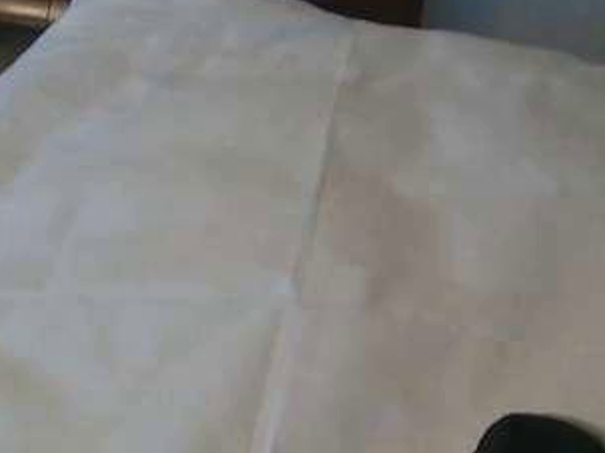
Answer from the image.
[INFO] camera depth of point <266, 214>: 54.3 centimeters.
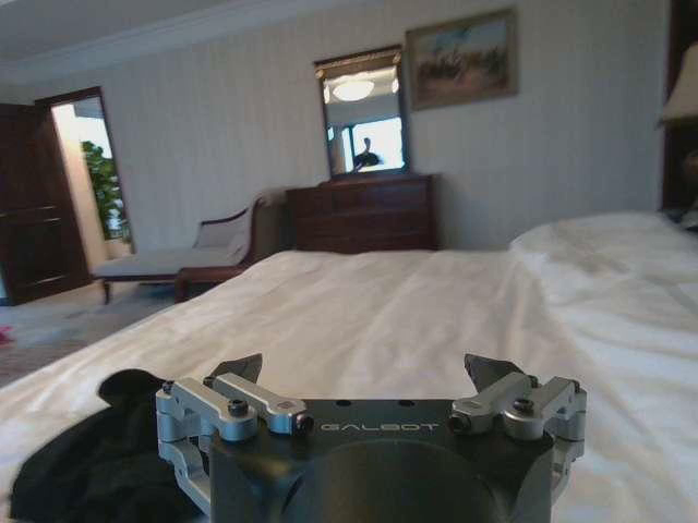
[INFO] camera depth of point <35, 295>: 445.6 centimeters.
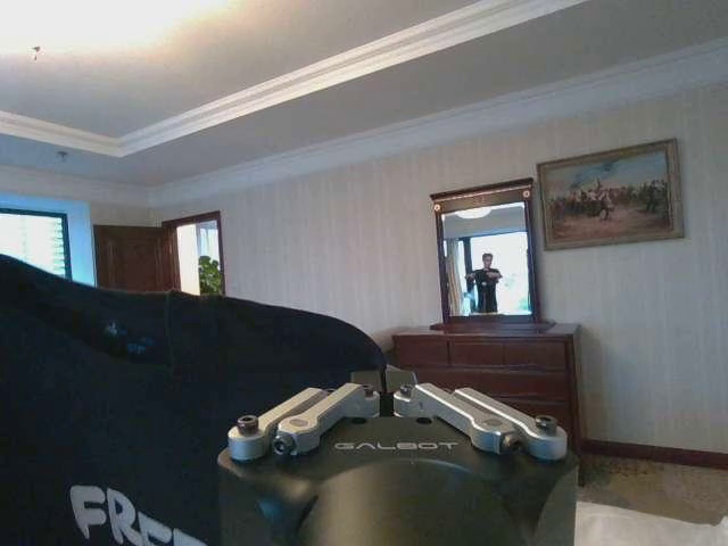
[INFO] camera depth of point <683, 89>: 265.1 centimeters.
